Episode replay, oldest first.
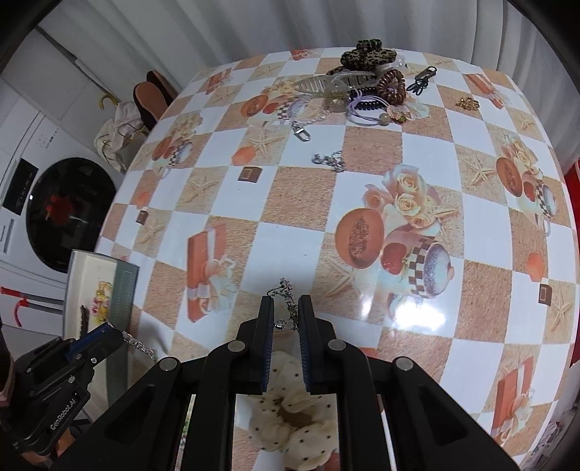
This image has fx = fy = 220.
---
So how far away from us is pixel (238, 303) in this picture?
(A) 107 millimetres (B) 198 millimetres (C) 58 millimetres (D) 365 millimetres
B
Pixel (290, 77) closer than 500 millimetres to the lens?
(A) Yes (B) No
A
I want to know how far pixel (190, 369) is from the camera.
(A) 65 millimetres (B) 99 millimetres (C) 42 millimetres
A
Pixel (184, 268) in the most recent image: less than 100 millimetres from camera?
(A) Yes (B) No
B
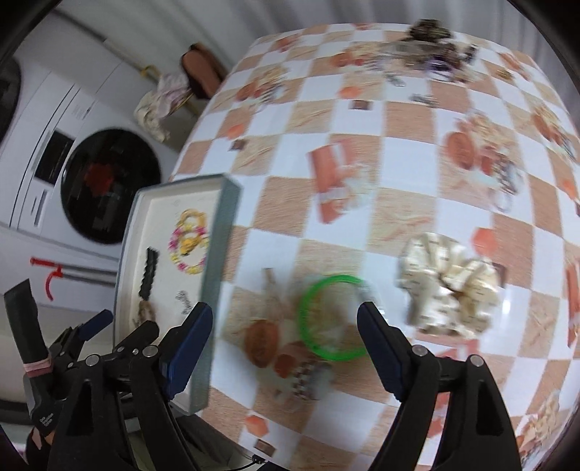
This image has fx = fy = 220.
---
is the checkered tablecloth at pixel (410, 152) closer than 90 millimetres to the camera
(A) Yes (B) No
B
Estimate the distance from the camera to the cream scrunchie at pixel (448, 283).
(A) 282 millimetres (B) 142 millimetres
B
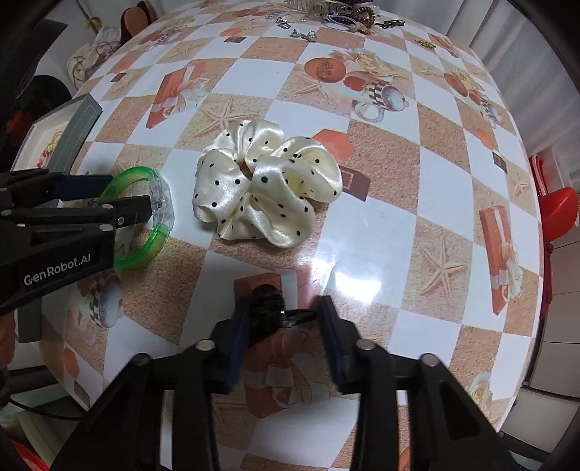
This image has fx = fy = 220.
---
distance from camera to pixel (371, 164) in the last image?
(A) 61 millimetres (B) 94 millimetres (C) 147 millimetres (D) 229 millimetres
C
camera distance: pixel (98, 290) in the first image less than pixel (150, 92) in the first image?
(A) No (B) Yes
B
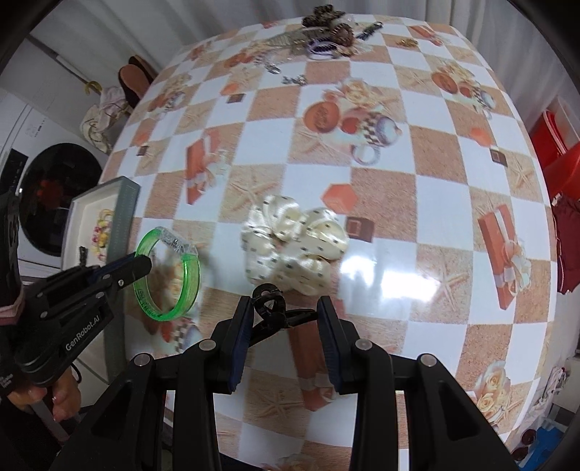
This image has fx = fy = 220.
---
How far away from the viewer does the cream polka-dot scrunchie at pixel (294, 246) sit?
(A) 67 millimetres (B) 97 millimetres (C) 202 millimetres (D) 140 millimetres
D
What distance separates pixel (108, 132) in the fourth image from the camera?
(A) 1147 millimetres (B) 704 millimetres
B
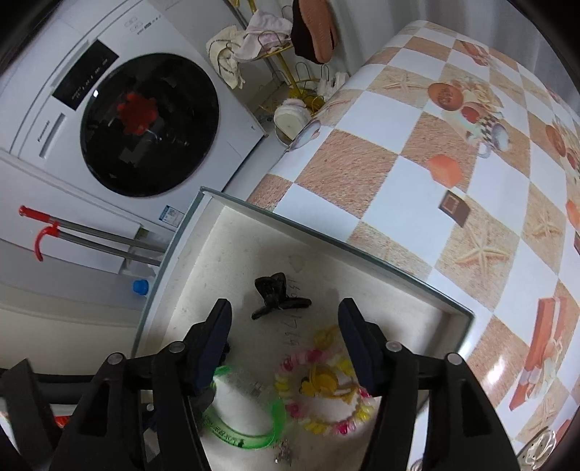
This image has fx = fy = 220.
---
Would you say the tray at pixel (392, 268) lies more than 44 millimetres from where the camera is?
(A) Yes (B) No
A
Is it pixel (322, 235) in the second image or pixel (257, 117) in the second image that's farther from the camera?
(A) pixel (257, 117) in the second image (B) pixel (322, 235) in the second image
A
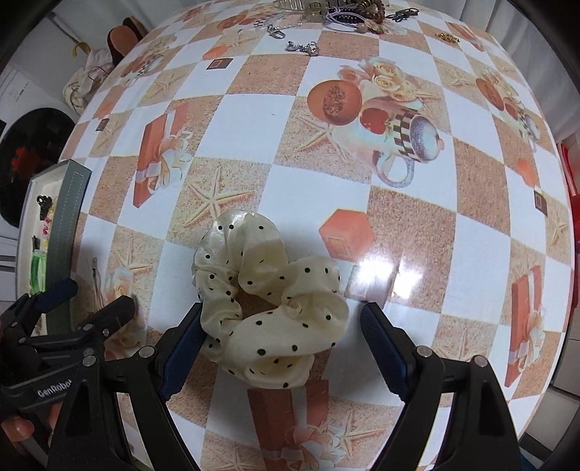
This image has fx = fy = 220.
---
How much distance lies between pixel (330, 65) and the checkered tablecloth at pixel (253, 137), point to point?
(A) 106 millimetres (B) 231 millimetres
A
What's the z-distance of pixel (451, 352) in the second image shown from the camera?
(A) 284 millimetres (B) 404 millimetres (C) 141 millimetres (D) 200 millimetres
C
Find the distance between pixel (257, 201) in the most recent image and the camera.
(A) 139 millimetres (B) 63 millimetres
A
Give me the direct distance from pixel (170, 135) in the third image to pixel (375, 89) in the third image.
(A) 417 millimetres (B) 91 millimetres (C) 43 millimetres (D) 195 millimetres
D
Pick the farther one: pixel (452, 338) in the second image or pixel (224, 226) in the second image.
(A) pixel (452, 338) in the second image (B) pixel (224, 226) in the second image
B
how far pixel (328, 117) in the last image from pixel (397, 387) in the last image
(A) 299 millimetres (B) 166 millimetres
B
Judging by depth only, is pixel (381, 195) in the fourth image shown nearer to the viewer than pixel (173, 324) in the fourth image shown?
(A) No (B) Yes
B
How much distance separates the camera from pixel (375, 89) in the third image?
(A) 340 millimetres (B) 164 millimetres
B
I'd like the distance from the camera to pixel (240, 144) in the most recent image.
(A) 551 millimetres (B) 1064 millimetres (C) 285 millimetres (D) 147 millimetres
D
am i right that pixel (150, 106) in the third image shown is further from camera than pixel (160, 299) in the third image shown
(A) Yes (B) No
A
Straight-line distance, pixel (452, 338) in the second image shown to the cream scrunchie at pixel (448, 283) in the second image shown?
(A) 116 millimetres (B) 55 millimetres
B
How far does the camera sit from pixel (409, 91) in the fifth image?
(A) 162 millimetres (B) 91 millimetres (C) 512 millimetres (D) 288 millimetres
A
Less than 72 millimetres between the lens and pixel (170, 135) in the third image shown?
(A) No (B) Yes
A
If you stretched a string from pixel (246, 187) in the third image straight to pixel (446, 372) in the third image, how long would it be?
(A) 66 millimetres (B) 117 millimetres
B
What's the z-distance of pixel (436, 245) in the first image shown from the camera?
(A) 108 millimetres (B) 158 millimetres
B
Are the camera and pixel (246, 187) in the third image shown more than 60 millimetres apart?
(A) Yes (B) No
A
